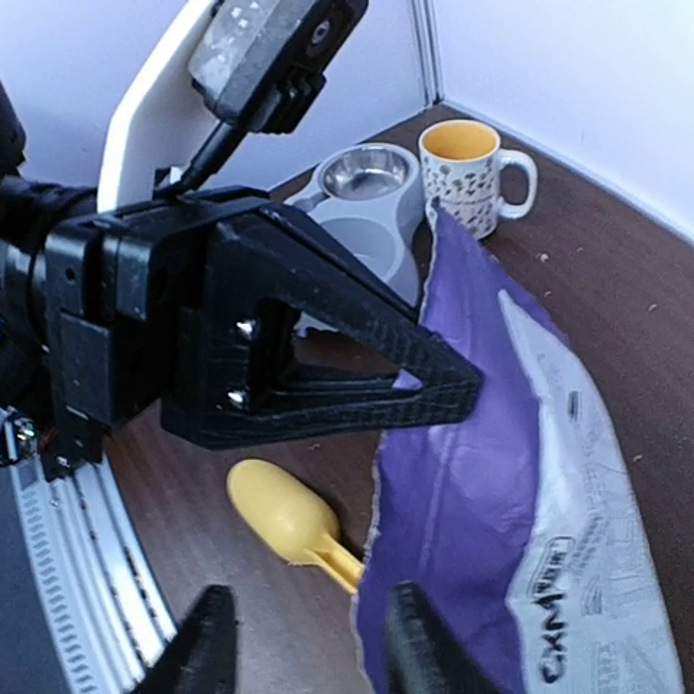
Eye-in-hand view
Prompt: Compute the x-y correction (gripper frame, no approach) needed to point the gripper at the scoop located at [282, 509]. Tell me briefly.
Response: Move the gripper 0.020 meters left and 0.187 meters down.

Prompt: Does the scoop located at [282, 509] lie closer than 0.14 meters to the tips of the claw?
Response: no

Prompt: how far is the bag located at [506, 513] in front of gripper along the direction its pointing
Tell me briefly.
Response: It's 0.034 meters.

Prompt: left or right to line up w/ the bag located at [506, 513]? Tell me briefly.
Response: Going by the photo, right.

